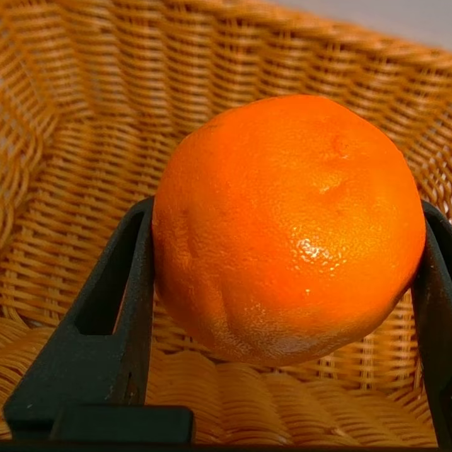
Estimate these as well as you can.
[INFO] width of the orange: 6.5 cm
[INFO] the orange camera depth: 8.3 cm
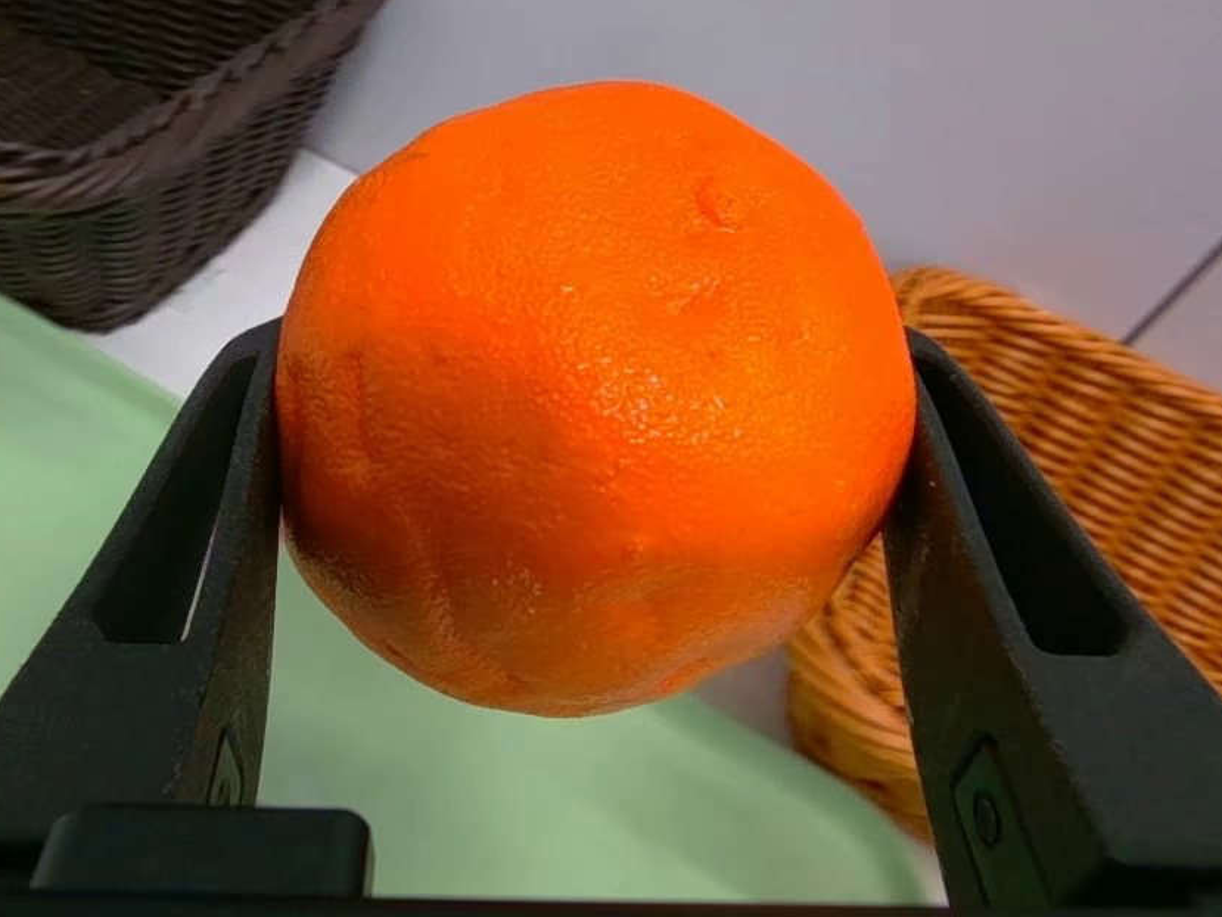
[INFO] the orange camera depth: 8.0 cm
